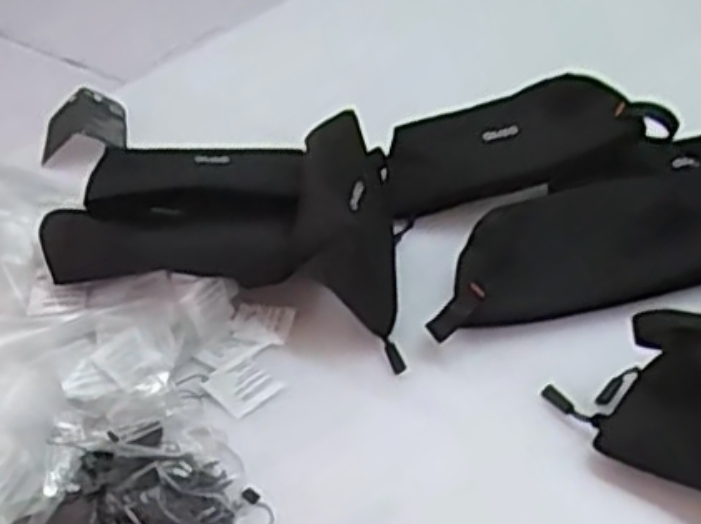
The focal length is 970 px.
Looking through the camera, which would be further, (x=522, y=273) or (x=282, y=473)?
(x=522, y=273)

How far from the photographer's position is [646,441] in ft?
1.836

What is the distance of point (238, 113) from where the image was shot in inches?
43.29

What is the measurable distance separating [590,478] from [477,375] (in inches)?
4.28

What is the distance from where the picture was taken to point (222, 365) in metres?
0.650

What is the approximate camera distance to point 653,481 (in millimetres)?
552

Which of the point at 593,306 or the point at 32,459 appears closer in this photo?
the point at 32,459

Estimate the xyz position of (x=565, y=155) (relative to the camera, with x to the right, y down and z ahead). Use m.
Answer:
(0.166, -0.082, 0.778)

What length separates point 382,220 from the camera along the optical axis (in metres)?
0.745

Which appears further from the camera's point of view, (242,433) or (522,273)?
(522,273)

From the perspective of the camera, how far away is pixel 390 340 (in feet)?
2.151

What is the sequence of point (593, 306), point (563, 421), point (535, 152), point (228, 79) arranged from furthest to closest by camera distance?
point (228, 79), point (535, 152), point (593, 306), point (563, 421)

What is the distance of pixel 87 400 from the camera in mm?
599

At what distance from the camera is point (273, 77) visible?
1.121 metres

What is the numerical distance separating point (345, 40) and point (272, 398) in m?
0.630

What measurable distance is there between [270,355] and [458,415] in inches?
5.35

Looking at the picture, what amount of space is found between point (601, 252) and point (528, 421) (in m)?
0.165

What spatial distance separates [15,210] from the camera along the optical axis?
73.3cm

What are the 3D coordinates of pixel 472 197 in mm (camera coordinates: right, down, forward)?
(96, -51, 788)

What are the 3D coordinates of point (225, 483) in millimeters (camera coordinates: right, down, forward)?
(-72, 129, 552)

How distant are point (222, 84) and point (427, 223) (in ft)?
1.305

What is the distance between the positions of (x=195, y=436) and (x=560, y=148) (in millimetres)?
390

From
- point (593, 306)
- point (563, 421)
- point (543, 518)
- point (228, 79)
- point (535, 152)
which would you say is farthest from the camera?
point (228, 79)
